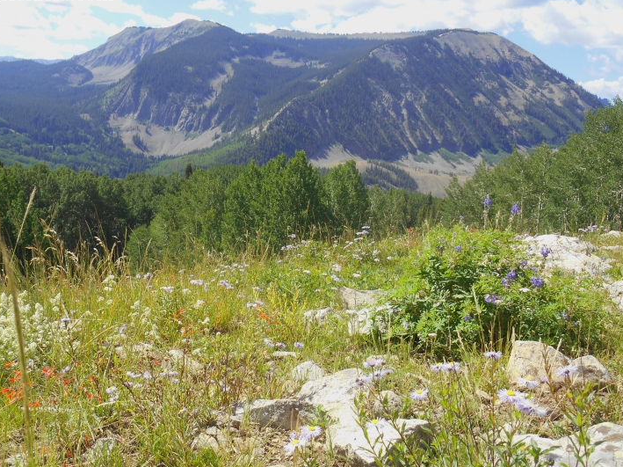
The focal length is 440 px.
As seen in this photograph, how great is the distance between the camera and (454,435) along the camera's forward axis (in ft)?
6.73

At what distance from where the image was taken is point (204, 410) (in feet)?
10.00

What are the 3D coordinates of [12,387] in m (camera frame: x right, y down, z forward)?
(-2.20, 1.13, 3.14)

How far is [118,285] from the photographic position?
529cm

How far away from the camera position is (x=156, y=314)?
475 cm

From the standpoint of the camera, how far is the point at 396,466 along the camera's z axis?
2.42m

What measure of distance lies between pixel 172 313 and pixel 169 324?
0.15 meters

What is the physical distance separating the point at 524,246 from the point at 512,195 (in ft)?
163

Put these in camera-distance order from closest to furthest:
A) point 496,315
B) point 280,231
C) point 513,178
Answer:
point 496,315 → point 280,231 → point 513,178

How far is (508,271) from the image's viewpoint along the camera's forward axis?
4.37 m

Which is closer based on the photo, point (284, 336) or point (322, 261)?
point (284, 336)

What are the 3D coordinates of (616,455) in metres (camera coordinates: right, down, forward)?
(1.49, 1.08, 2.18)

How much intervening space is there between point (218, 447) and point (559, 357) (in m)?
2.53

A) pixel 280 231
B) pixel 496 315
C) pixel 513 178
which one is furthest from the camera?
pixel 513 178

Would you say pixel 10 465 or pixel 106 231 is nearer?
pixel 10 465

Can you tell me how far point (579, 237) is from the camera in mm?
9184

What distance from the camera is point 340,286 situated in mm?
6312

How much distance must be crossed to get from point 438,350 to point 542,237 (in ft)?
15.3

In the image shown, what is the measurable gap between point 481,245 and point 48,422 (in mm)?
4023

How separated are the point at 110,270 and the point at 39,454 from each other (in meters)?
3.08

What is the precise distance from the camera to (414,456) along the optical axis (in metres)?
2.03

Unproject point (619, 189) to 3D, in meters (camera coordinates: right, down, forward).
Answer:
(22.51, -3.20, 33.18)

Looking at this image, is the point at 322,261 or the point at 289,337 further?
the point at 322,261
